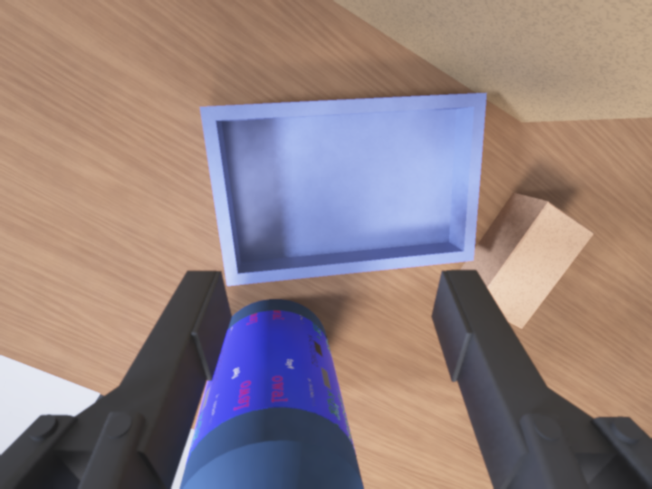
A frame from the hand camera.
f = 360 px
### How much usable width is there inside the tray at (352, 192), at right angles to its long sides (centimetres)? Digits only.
7.3

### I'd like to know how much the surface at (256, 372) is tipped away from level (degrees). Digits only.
90

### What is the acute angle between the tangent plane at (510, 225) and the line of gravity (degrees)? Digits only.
0

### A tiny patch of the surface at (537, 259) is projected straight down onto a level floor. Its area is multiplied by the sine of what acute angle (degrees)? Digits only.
90

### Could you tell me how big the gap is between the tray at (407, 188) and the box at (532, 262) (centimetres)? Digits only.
1.2

